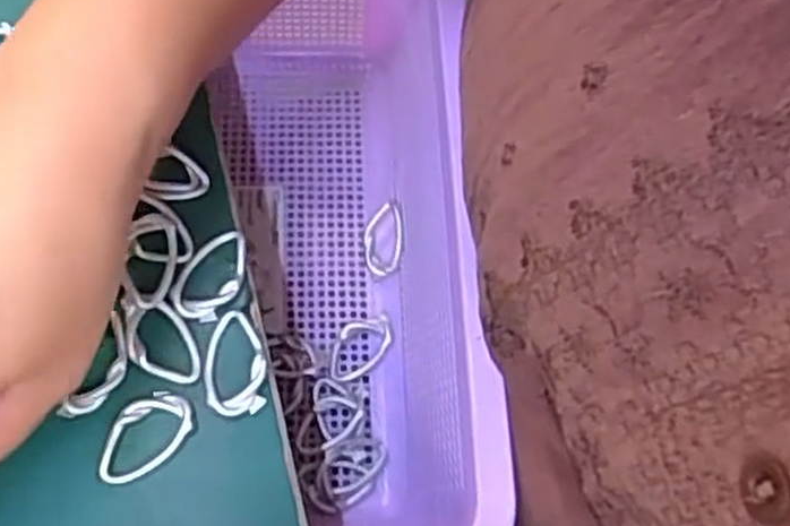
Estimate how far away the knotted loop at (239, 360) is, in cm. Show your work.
Edges: (235, 311), (238, 418)
Physical size ≈ 3.3 cm
Apparent size = √((238 − 235)² + (418 − 311)²) = 107 px
Focal length ≈ 860 px
Distance = focal length × physical size ÷ apparent size = 860 × 3.3 ÷ 107 = 26.5 cm
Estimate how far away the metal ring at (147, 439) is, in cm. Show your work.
Edges: (179, 395), (106, 484)
Physical size ≈ 3.4 cm
Apparent size = √((179 − 106)² + (484 − 395)²) = 115 px
Distance = focal length × physical size ÷ apparent size = 860 × 3.4 ÷ 115 = 25.4 cm
